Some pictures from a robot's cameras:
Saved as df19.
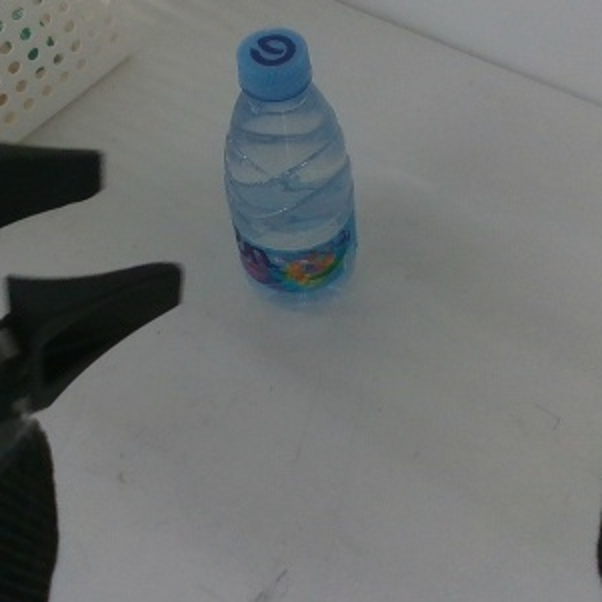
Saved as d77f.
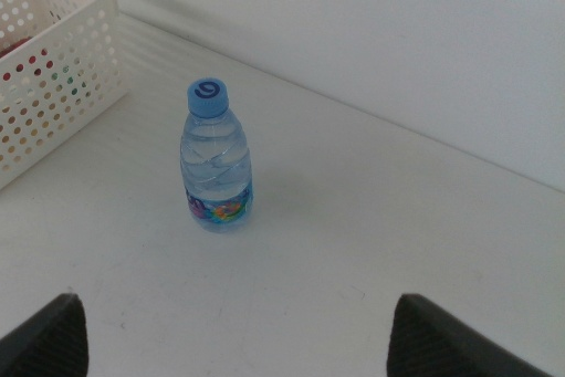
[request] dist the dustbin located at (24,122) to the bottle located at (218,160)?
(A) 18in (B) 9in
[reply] (B) 9in
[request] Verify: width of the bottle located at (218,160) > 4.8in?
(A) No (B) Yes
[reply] (A) No
